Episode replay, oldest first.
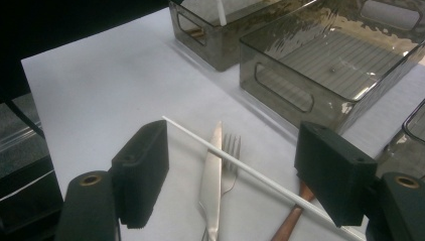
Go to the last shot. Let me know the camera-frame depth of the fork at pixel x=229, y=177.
roughly 23.6 cm
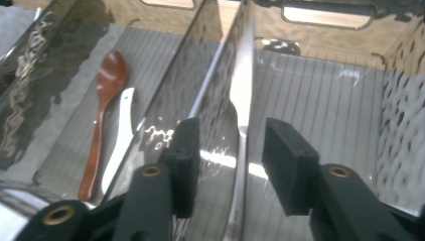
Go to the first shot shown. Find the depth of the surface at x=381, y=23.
roughly 36.1 cm
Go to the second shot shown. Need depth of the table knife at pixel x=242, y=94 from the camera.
roughly 23.3 cm
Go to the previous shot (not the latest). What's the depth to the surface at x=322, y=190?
roughly 8.3 cm
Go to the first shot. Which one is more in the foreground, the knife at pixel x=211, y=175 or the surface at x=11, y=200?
the knife at pixel x=211, y=175
